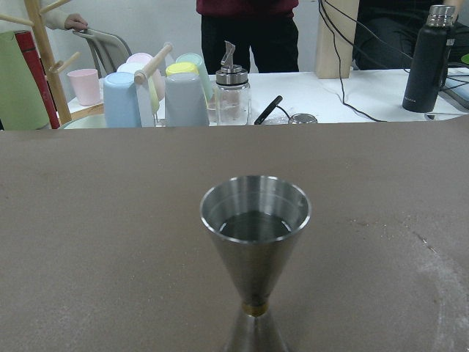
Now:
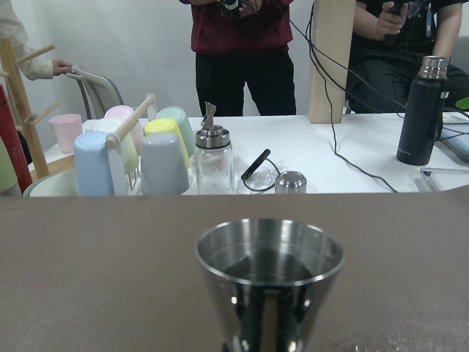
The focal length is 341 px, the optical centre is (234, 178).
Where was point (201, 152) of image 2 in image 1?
[220, 90]
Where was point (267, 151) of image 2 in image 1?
[279, 97]
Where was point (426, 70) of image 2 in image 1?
[433, 18]
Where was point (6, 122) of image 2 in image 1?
[36, 66]
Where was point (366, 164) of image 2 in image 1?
[373, 112]
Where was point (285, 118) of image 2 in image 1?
[293, 74]
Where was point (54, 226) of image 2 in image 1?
[94, 149]
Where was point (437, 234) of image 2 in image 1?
[438, 151]
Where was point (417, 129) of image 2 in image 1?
[422, 76]
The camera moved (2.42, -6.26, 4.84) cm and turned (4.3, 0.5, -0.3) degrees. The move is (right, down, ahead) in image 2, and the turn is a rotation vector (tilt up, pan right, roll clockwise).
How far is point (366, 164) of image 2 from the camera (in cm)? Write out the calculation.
Same point in image 1: (373, 112)
Lens distortion: small
Without the rotation = (373, 112) rotated by (-4.3, -0.5, 0.3) degrees = (368, 139)
Parallax in y = 139 − 164 = -25 px
Pixels from centre = 139 − 178 = -39 px
Depth = (focal length × move down − pixels from centre × move ahead) ÷ parallax = (341 × (-6.26) − (-39) × 4.84) ÷ (-25) = (-2134.66 − (-188.76)) ÷ (-25) = -1945.9 ÷ (-25) = 77.8 cm
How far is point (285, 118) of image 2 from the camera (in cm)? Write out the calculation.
Same point in image 1: (293, 74)
Lens distortion: small
Without the rotation = (293, 74) rotated by (-4.3, -0.5, 0.3) degrees = (289, 102)
Parallax in y = 102 − 118 = -16 px
Pixels from centre = 102 − 178 = -76 px
Depth = (focal length × move down − pixels from centre × move ahead) ÷ parallax = (341 × (-6.26) − (-76) × 4.84) ÷ (-16) = (-2134.66 − (-367.84)) ÷ (-16) = -1766.82 ÷ (-16) = 110.4 cm
